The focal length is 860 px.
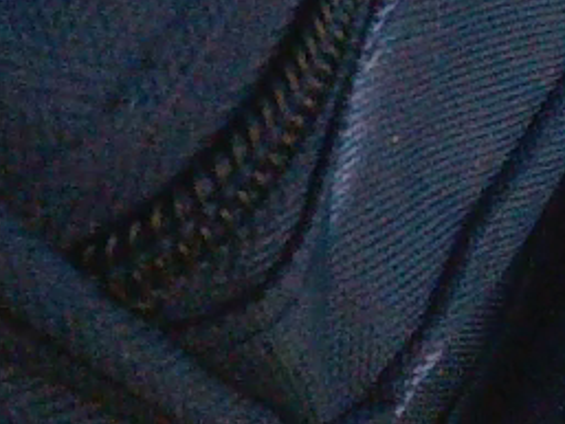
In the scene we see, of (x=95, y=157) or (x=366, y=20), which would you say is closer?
(x=95, y=157)

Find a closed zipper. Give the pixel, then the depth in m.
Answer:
(256, 150), 0.076 m

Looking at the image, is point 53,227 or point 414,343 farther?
point 414,343

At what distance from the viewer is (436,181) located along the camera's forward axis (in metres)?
0.10

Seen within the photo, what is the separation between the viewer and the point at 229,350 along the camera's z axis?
0.07 m

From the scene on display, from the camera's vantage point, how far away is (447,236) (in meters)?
0.10

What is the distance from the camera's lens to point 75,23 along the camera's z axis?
0.209 ft

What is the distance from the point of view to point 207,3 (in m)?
0.07

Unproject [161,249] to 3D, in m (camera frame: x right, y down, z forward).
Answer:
(-0.010, 0.003, 0.069)

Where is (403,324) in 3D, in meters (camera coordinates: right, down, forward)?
(0.013, 0.012, 0.097)

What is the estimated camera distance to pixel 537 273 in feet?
0.41

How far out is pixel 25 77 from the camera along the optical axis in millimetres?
61

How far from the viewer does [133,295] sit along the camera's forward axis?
0.225ft

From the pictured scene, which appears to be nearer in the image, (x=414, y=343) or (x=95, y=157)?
(x=95, y=157)

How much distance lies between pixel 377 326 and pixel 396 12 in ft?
0.11
